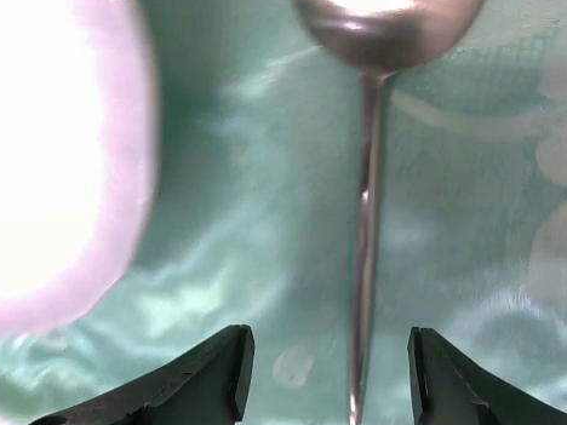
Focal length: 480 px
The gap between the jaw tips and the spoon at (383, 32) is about 87 millimetres.
